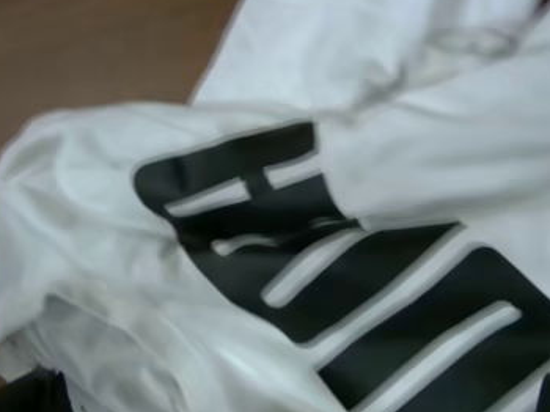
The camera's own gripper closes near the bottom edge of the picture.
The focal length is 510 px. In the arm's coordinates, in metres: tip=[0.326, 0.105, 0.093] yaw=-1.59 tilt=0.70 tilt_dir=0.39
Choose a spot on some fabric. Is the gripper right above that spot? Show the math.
Fabric: pixel (467, 195)
Spot straight below the gripper: (394, 356)
Error right in the image ≈ 0.030 m
Error up in the image ≈ 0.060 m
Image right, in the arm's axes = (cos(yaw), sin(yaw)) = (cos(-1.59), sin(-1.59)) = (-0.019, -1.000)
Image up, in the arm's axes = (-sin(yaw), cos(yaw)) = (1.000, -0.019)
Move = error right × image right + error up × image up = 0.030 × (-0.019, -1.000) + 0.060 × (1.000, -0.019) = (0.059, -0.031) m
Goal = tip + move = (0.326, 0.105) + (0.059, -0.031) = (0.385, 0.074) m
Distance to move = √(0.059² + (-0.031)²) = 0.067 m
Lined up (within 0.02 m)? 0.067 ≥ 0.02, so no
